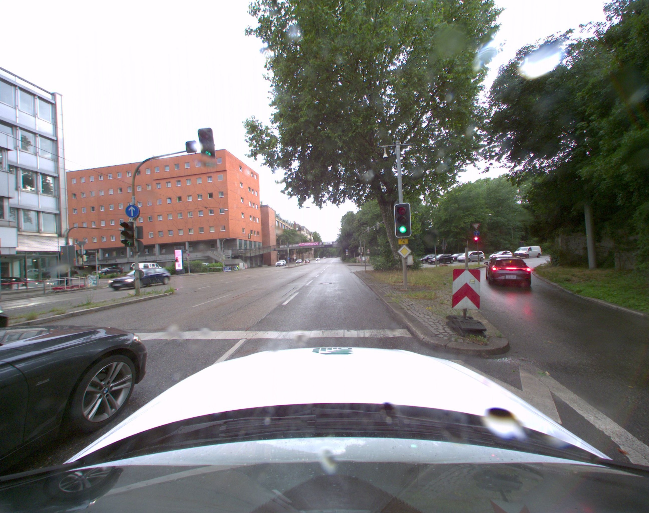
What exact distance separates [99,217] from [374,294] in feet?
266

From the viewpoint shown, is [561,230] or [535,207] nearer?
[561,230]

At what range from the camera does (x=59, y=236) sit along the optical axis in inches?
916

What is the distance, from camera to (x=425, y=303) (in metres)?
7.12

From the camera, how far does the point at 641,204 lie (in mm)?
9068

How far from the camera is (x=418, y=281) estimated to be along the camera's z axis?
12569 millimetres

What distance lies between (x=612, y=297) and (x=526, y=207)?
19.8 metres

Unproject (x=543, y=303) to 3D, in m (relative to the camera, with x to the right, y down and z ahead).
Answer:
(6.95, 1.54, 7.87)

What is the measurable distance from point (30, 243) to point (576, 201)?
4321cm

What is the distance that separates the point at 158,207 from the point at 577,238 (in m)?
73.7

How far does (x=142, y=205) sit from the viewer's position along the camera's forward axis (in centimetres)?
6017

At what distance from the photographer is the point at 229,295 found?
10692 mm

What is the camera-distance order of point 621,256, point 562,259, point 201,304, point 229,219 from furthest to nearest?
point 229,219, point 562,259, point 621,256, point 201,304

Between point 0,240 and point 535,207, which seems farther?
point 535,207

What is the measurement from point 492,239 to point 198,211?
69830mm

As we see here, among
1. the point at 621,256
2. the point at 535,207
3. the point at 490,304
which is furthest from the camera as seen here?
the point at 535,207

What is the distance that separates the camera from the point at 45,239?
21.9 m

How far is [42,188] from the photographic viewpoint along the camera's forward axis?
879 inches

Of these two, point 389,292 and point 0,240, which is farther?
point 0,240

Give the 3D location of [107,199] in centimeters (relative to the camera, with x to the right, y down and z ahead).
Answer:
(-5662, -1389, 6192)

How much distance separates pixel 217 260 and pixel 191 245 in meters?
13.3

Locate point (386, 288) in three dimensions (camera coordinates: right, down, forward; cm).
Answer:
(244, 140, 1032)

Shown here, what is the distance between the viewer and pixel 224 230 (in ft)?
186
